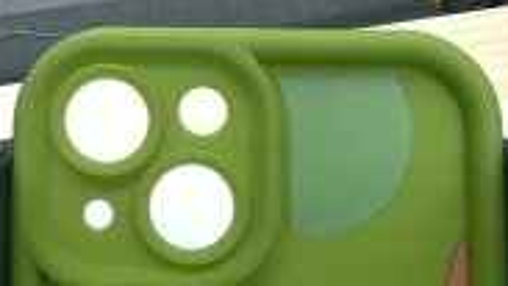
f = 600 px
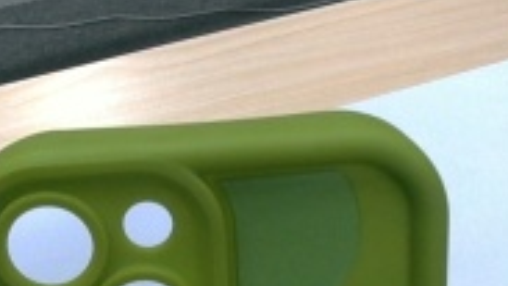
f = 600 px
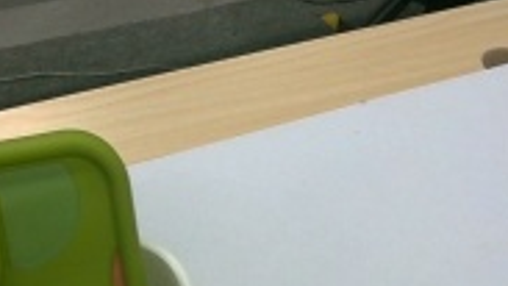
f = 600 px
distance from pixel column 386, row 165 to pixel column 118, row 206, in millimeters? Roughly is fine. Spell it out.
Two hundred twenty-three millimetres.
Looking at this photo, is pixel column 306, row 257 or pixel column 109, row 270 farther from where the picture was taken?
Pixel column 306, row 257.
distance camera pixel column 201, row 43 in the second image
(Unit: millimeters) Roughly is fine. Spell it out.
Three hundred fifty-eight millimetres.
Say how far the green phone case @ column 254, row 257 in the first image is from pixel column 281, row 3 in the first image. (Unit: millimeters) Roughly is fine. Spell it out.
One thousand four hundred seventy-three millimetres.
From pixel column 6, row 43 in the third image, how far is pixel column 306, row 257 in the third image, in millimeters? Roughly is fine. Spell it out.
One thousand four hundred twenty-three millimetres.
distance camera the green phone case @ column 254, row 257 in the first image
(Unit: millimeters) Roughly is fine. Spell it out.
Ninety millimetres.
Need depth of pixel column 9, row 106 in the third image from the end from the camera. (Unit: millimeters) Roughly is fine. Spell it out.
Three hundred fifteen millimetres.
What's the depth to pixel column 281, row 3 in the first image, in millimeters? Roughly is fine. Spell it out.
One thousand five hundred sixteen millimetres.
